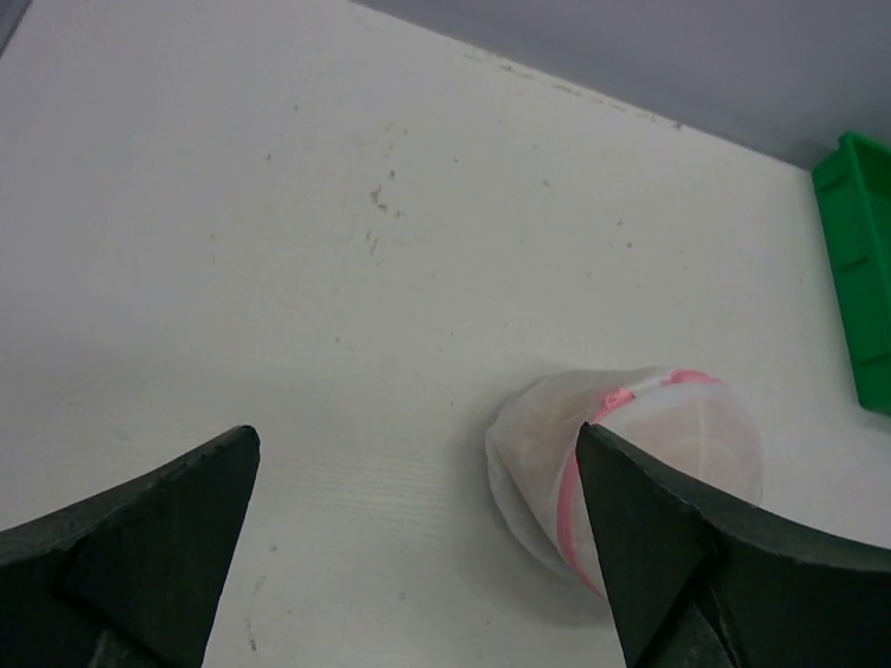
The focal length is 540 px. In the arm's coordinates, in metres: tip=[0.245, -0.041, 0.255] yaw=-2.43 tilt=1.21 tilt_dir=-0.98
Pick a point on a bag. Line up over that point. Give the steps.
Bag: pixel (682, 432)
Spot straight below the gripper: (326, 493)
Error right in the image ≈ 0.200 m
Error up in the image ≈ 0.032 m
Image right, in the arm's axes = (cos(yaw), sin(yaw)) = (cos(-2.43), sin(-2.43)) = (-0.757, -0.653)
Image up, in the arm's axes = (-sin(yaw), cos(yaw)) = (0.653, -0.757)
Move = error right × image right + error up × image up = 0.200 × (-0.757, -0.653) + 0.032 × (0.653, -0.757) = (-0.131, -0.155) m
Goal = tip + move = (0.245, -0.041) + (-0.131, -0.155) = (0.114, -0.196) m
Distance to move = √((-0.131)² + (-0.155)²) = 0.203 m
Already lined up (within 0.02 m)? 0.203 ≥ 0.02, so no
